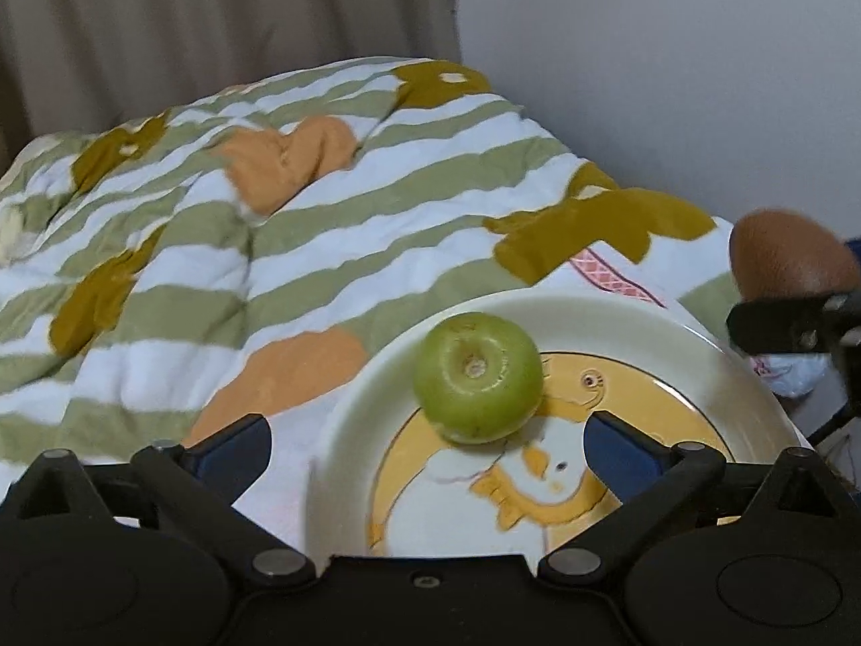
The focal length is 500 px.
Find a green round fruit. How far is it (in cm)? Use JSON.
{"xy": [477, 380], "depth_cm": 18.5}
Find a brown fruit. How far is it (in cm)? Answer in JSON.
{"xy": [782, 253], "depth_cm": 13.3}
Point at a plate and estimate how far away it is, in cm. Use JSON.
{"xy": [387, 486], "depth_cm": 19.7}
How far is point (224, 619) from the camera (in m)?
0.047
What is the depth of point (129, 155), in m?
0.825
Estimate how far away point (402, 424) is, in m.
0.212
